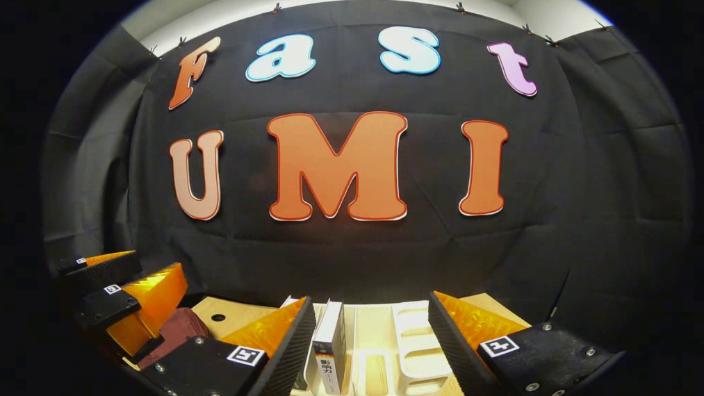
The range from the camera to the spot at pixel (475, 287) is 652 mm.
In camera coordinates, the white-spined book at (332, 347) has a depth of 281 mm.
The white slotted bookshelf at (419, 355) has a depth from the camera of 300 mm.
